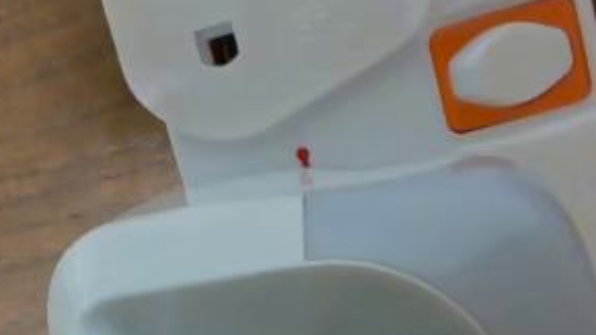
**What distance separates the surface at (354, 77) from the camera?**
4 inches.

**What's the z-distance of the surface at (17, 11) from the camera?
(1) 5 inches
(2) 3 inches
(3) 2 inches
(4) 9 inches**
(1)

**Checking: how far is the surface at (354, 144) from my camera right now?
(1) 4 inches
(2) 2 inches
(3) 1 inch**
(1)

**Along the viewing direction, how far away is the surface at (9, 301)?
(1) 13 inches
(2) 6 inches**
(2)

**Give the depth of the surface at (77, 229) relative to the camera.
(1) 4 inches
(2) 6 inches**
(2)

